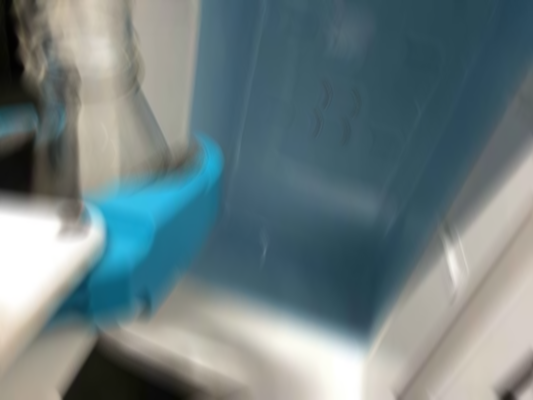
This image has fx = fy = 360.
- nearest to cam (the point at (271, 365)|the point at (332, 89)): the point at (271, 365)
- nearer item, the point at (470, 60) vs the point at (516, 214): the point at (516, 214)
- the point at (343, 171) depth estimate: 39.4 cm
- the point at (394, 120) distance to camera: 35.6 cm
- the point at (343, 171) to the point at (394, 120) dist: 7.1 cm
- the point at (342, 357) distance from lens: 32.8 cm
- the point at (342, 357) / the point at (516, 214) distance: 21.5 cm
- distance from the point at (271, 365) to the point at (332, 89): 26.3 cm
